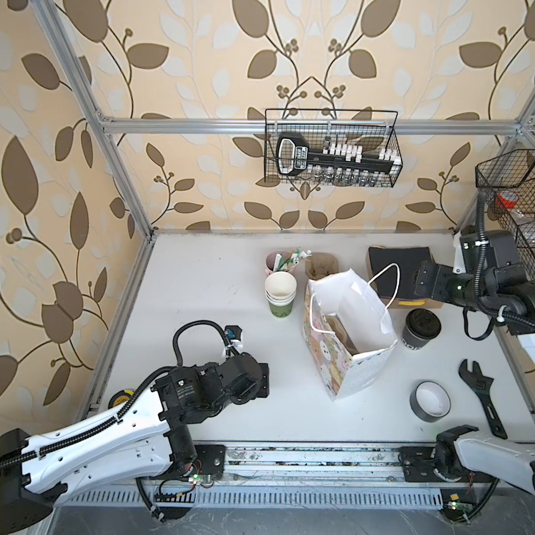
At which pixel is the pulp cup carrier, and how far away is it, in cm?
(337, 327), 91.8 cm
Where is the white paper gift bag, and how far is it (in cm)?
(349, 337), 90.0 cm
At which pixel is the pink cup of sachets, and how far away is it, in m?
(276, 260), 0.900 m
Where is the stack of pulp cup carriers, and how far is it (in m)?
(319, 265), 1.103 m
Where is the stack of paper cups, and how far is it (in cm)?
(280, 289), 96.7 cm
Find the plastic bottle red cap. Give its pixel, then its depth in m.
(527, 221), 0.704 m
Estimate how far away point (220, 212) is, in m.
1.196
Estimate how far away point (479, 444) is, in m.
0.596
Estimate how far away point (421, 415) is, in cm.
82.2
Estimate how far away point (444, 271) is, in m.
0.589
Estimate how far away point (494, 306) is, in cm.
44.9
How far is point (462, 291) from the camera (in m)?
0.538
